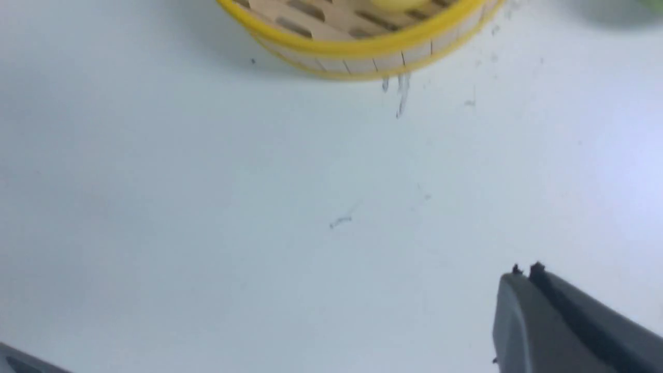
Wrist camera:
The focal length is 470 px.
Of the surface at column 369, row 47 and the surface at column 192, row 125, the surface at column 192, row 125 is lower.
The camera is 12.7 in above the table.
